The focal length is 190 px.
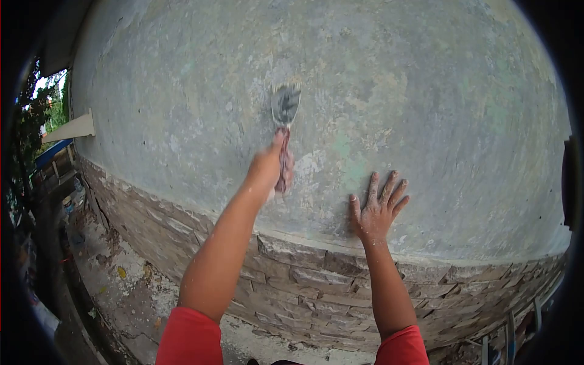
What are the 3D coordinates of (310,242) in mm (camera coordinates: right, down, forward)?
(50, 158, 480)

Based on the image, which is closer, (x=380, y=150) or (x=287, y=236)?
(x=380, y=150)

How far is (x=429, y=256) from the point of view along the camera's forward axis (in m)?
0.40

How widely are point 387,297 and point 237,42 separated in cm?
60.1

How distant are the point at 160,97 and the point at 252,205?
492 millimetres

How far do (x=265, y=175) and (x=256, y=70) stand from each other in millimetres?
227

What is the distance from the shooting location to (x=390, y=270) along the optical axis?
308mm

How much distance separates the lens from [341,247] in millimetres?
461

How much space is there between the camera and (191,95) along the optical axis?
40.0 centimetres

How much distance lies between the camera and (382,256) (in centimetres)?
33.1

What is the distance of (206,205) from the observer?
22.62 inches

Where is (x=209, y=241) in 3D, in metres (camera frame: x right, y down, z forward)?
(-0.118, 0.083, 0.241)

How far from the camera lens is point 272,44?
0.29m

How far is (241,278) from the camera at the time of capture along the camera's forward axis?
681 millimetres

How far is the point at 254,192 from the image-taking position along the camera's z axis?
273 millimetres

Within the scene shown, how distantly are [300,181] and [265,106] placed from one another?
0.591ft

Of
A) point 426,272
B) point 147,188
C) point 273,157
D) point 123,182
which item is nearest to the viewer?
point 273,157

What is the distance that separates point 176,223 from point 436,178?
87.8 centimetres

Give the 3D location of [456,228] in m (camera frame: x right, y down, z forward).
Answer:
(0.426, 0.116, 0.333)

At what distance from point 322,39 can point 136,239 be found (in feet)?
6.34

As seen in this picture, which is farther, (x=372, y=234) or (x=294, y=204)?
(x=294, y=204)

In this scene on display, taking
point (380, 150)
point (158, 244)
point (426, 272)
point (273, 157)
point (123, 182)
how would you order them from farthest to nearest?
point (158, 244)
point (123, 182)
point (426, 272)
point (380, 150)
point (273, 157)

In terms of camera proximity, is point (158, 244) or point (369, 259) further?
point (158, 244)
